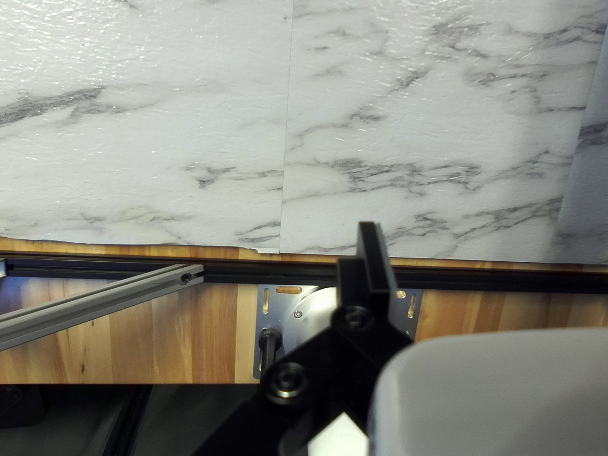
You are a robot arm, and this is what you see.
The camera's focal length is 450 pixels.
Operator: What's the camera depth reading for the slanted metal bar at (92, 308) (inches)?
Robot: 15.5
Operator: Of the spot at pixel (136, 319) and the spot at pixel (121, 89), which has the smaller depth?
Robot: spot at pixel (121, 89)
Operator: Check whether the distance from the camera to the spot at pixel (130, 252) exceeds 30 inches. Answer yes or no.
Robot: No
Operator: Does the spot at pixel (514, 251) appear deeper in the image than the spot at pixel (364, 88)? Answer yes or no.
Robot: Yes
Operator: Is the spot at pixel (262, 74) out past 8 inches from the camera? Answer yes or no.
Robot: Yes
Operator: In this picture, how far from the camera is the spot at pixel (40, 109) (inches)?
Robot: 16.5
Operator: what's the real distance the slanted metal bar at (92, 308) to the spot at pixel (364, 88)
I need it in inches.
Robot: 12.6
